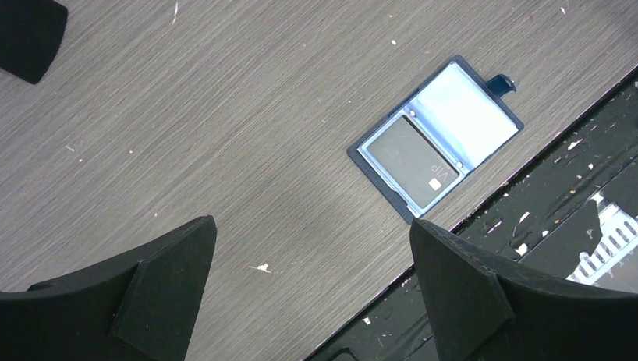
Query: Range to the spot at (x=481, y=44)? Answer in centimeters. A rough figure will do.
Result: The depth is 36cm.
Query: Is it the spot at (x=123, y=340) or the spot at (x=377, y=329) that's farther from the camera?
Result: the spot at (x=377, y=329)
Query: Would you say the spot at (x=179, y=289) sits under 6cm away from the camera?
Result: no
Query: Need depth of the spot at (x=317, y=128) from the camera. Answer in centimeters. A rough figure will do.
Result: About 36cm.
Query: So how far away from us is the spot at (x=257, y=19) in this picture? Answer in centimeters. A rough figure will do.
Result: That's 36cm.
